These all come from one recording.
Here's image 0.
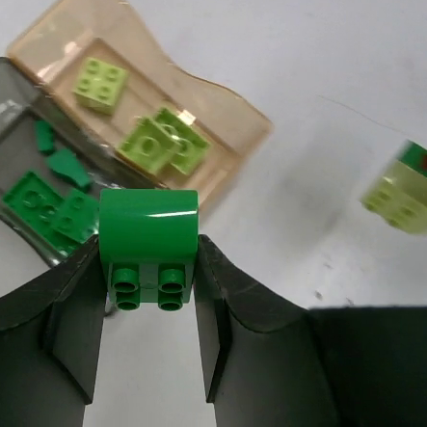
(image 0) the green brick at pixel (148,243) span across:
3.2cm.
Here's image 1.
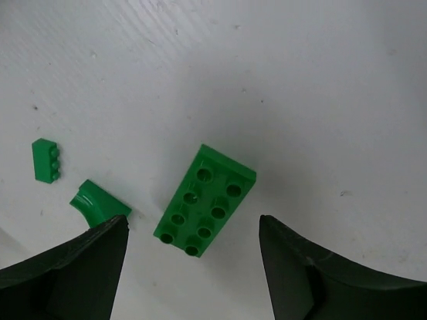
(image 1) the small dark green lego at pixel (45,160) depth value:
16.3cm.
